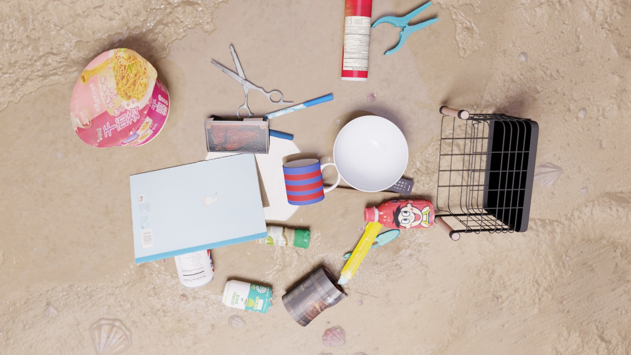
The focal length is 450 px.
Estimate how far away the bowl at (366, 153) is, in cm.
88.4
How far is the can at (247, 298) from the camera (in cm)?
95.4
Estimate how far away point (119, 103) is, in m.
0.768
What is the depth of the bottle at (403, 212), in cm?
93.2
